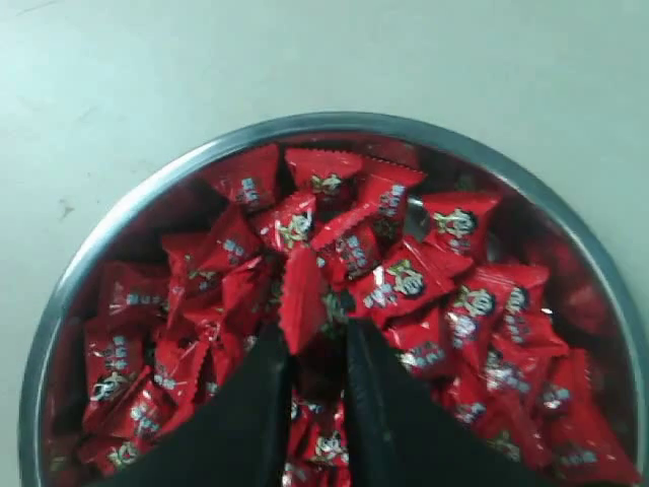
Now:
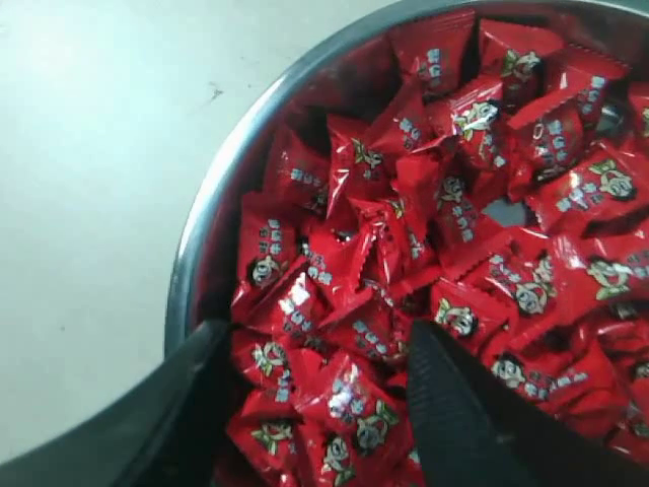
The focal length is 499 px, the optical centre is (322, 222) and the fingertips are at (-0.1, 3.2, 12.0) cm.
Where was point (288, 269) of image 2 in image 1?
[135, 379]
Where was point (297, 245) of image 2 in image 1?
[144, 354]
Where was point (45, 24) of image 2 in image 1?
out of view
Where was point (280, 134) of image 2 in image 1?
[110, 270]
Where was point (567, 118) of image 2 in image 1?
[362, 233]
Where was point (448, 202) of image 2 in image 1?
[275, 304]
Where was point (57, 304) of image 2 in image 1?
out of view
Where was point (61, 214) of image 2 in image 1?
out of view
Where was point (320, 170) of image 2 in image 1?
[159, 287]
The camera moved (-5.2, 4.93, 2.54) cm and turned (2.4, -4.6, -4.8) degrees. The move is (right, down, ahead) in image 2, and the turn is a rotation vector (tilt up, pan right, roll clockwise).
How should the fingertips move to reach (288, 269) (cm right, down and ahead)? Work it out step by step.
Same point in image 1: (135, 379)
Lens distortion: small
Without the rotation = (135, 379) rotated by (-2.4, 4.6, 4.8) degrees = (164, 383)
Shift in x = 164 - 288 = -124 px
Pixels from centre = 164 - 322 = -158 px
Depth = (focal length * move right - pixels from centre * move ahead) / shift = (499 * (-5.2) - (-158) * 2.54) / (-124) = (-2594.8 - (-401.32)) / (-124) = -2193.48 / (-124) = 17.7 cm
Right of the camera = (x - centre x) * depth / focal length = (288 - 322) * 17.7 / 499 = -1.2 cm
Down from the camera = (y - centre y) * depth / focal length = (269 - 222) * 17.7 / 499 = 1.7 cm
From the fingertips = (right, down, depth) - fingertips = (-1.2, 1.7, 17.7) - (-0.1, 3.2, 12.0) = (-1.1, -1.5, 5.7) cm
Between the fingers? no
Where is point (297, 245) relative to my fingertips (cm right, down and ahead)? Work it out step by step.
Same point in image 1: (144, 354)
Lens distortion: small
Without the rotation = (144, 354) rotated by (-2.4, 4.6, 4.8) degrees = (175, 359)
Shift in x = 175 - 297 = -122 px
Pixels from centre = 175 - 322 = -147 px
Depth = (focal length * move right - pixels from centre * move ahead) / shift = (499 * (-5.2) - (-147) * 2.54) / (-122) = (-2594.8 - (-373.38)) / (-122) = -2221.42 / (-122) = 18.2 cm
Right of the camera = (x - centre x) * depth / focal length = (297 - 322) * 18.2 / 499 = -0.9 cm
Down from the camera = (y - centre y) * depth / focal length = (245 - 222) * 18.2 / 499 = 0.8 cm
From the fingertips = (right, down, depth) - fingertips = (-0.9, 0.8, 18.2) - (-0.1, 3.2, 12.0) = (-0.8, -2.4, 6.2) cm
Between the fingers? no
